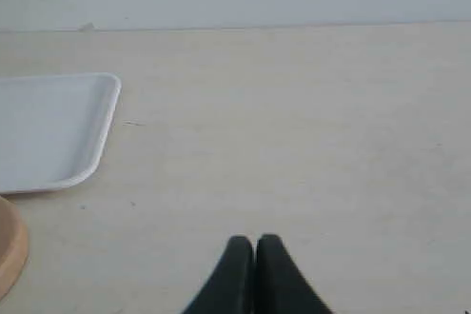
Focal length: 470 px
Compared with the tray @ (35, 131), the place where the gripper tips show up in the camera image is lower.
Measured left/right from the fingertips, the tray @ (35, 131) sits 0.219 m left.
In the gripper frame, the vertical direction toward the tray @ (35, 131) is down.
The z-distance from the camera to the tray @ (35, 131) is 0.474 m.
